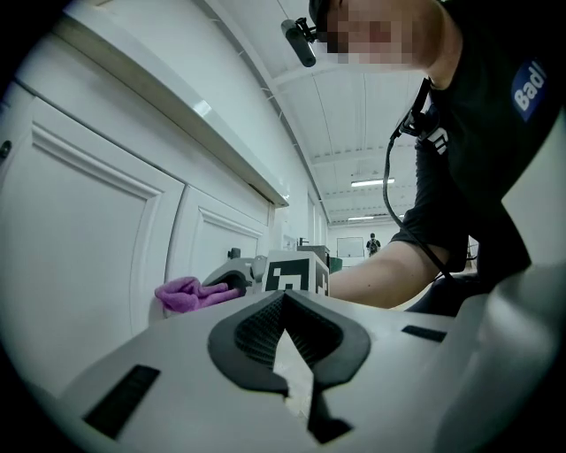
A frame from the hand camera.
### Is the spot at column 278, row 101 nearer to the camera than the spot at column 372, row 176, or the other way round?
spot at column 278, row 101

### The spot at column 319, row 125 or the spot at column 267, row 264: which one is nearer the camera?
spot at column 267, row 264

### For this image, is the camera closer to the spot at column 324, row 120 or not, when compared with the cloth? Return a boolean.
False

